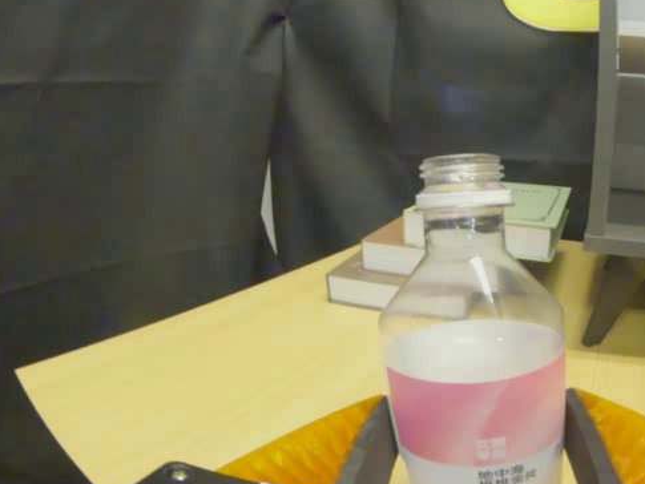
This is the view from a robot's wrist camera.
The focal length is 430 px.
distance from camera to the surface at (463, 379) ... 11 cm
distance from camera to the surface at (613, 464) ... 8 cm
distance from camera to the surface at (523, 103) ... 73 cm
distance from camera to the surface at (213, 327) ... 50 cm
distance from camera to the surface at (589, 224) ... 31 cm
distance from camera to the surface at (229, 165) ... 100 cm
